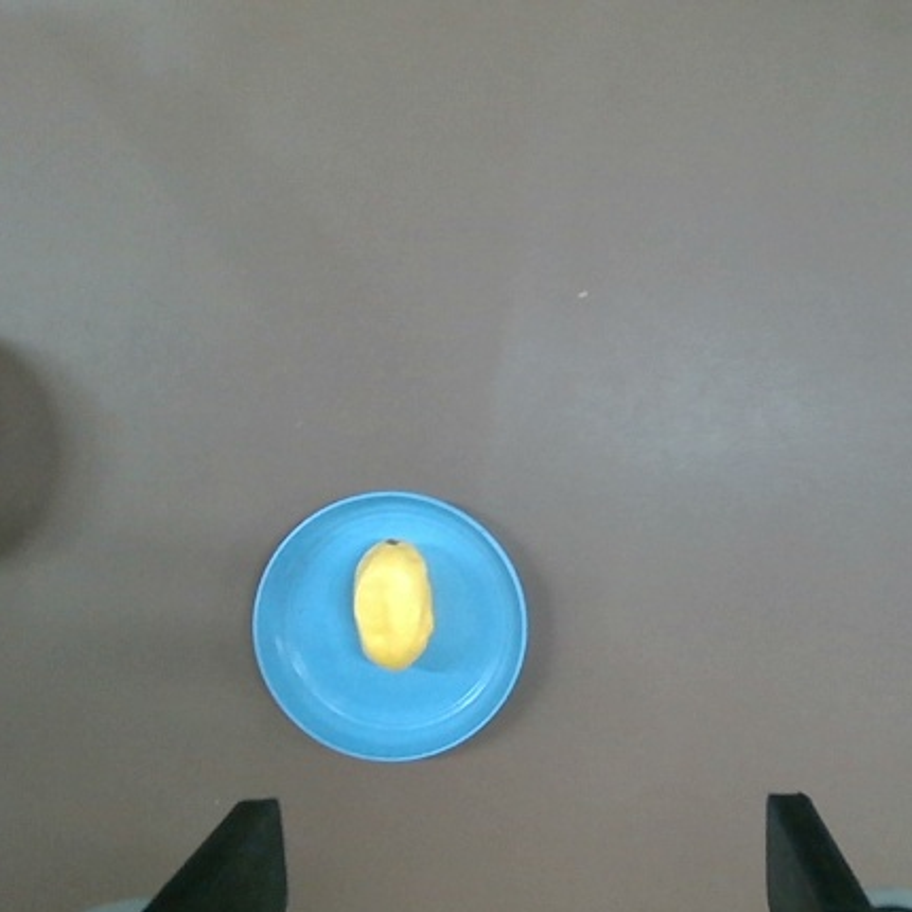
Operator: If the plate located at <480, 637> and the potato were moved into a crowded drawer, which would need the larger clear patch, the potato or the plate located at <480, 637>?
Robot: The plate.
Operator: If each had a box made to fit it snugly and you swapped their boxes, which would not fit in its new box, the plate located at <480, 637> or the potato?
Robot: The plate.
